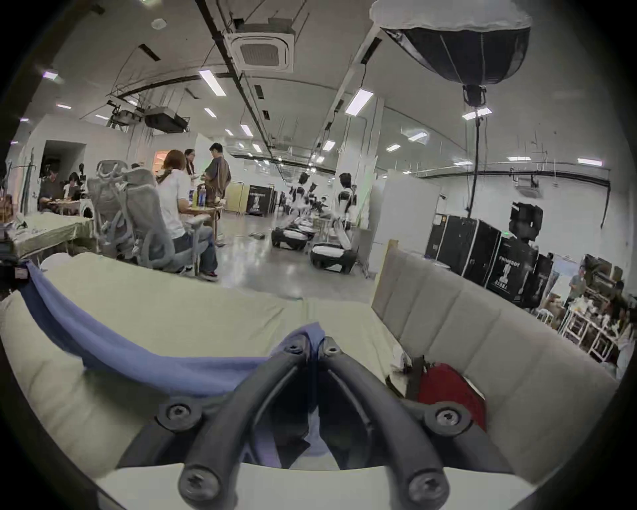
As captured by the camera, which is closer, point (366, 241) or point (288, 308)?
point (288, 308)

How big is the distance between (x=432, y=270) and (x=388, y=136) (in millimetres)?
6676

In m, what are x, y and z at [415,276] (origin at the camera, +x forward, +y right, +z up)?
(0.669, 0.375, -0.080)

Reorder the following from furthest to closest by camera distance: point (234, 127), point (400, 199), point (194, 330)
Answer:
point (234, 127), point (400, 199), point (194, 330)

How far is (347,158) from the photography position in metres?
5.103

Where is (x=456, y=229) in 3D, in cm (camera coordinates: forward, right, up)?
(323.9, 286.1, 52.8)

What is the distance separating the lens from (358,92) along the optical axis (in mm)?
2727

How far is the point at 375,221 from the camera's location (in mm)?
3033

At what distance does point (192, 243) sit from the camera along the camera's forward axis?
4.055ft

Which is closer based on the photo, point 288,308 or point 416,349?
point 416,349

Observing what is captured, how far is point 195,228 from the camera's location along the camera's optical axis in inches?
47.17

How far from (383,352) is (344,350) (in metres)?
0.152

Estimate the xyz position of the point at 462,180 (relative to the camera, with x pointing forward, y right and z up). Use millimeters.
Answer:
(5269, 5283, 2759)

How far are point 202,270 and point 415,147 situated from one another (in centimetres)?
748.7

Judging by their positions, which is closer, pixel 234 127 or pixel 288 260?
pixel 288 260

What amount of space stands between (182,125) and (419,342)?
26.052 ft

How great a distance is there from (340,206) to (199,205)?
1863 millimetres

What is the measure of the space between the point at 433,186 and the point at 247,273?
122.76 inches

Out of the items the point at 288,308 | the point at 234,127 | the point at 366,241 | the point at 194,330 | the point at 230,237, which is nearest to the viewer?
the point at 194,330

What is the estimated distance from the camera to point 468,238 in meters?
2.881

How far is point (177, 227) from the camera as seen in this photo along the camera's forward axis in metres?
1.101

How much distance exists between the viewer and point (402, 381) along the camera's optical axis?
480 mm

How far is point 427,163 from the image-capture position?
608.5cm
